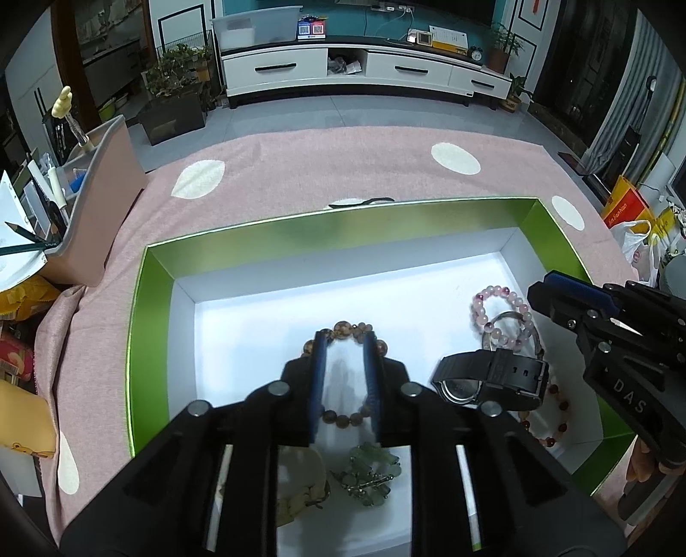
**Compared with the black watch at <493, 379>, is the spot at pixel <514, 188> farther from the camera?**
yes

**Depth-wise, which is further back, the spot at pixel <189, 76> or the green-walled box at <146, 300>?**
the spot at pixel <189, 76>

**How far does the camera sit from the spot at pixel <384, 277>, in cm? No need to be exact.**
20 centimeters

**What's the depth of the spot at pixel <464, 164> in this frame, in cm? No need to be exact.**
30 centimeters

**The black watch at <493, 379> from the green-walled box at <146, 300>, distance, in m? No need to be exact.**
0.19 meters

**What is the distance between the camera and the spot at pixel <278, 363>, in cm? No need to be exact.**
16 centimeters

